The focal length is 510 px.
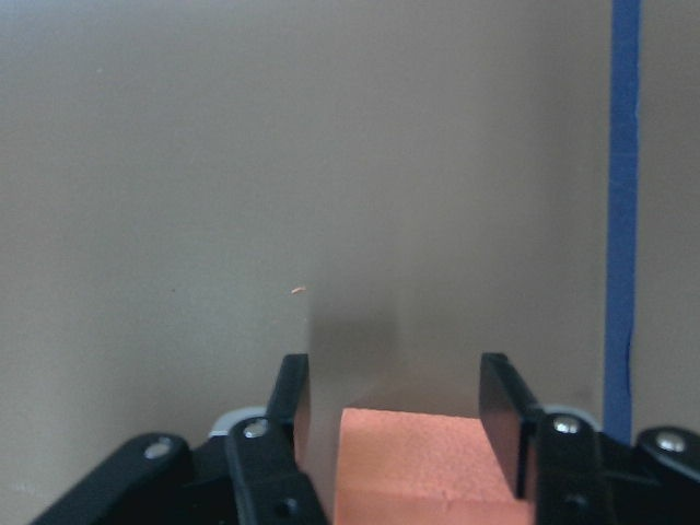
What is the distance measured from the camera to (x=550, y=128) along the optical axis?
178mm

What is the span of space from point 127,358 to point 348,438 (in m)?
0.089

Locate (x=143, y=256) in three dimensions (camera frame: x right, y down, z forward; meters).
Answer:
(-0.077, -0.002, 0.184)

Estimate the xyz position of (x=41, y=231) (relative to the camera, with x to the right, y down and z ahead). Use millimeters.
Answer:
(-116, -11, 185)

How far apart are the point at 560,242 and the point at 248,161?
0.113 m

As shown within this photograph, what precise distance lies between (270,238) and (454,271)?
66 millimetres

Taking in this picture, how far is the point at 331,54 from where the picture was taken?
0.592 ft

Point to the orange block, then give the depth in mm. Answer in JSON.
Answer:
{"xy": [421, 466], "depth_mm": 131}

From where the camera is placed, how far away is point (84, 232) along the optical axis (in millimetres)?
185

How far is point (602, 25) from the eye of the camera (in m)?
0.176

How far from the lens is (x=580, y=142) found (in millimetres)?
177

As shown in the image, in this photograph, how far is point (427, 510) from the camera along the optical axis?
11.9 centimetres

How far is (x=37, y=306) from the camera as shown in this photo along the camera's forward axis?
0.186 metres

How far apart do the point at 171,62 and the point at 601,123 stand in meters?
0.153

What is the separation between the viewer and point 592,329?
0.178m
